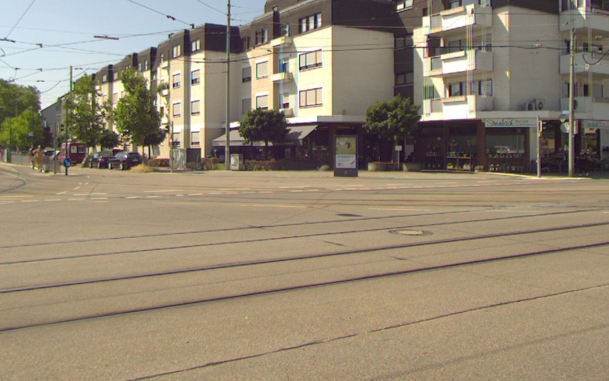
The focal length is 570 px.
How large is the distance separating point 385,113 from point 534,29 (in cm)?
1102

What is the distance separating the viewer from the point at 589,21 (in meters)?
38.4

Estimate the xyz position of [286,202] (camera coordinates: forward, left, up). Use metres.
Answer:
(14.70, 0.48, -0.29)

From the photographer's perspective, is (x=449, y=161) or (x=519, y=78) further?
(x=449, y=161)

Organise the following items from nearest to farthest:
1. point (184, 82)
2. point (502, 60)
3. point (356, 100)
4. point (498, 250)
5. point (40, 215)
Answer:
point (498, 250) → point (40, 215) → point (502, 60) → point (356, 100) → point (184, 82)

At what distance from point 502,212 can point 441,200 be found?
98.3 inches

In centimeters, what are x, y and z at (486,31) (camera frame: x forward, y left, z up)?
(3741, -1169, 989)

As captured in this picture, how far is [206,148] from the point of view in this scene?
167ft

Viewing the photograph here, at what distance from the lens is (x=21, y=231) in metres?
9.59

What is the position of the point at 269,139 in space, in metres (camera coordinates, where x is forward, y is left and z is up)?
(42.37, 2.66, 3.65)

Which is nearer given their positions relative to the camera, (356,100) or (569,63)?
(569,63)

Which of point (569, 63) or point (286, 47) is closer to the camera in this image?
point (569, 63)

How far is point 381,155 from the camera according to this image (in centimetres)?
4438

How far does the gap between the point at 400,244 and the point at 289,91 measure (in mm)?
37192

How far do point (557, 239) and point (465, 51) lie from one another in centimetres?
2892

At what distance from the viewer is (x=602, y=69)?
4065 cm

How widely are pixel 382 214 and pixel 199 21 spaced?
138 feet

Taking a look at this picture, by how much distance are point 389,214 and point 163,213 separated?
16.1ft

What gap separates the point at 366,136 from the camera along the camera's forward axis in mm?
43583

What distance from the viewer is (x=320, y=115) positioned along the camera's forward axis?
39691 millimetres

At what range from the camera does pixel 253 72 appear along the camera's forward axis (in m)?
48.6

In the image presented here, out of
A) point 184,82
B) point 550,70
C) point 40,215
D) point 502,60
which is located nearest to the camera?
point 40,215

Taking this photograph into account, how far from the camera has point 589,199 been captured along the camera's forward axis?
55.5ft
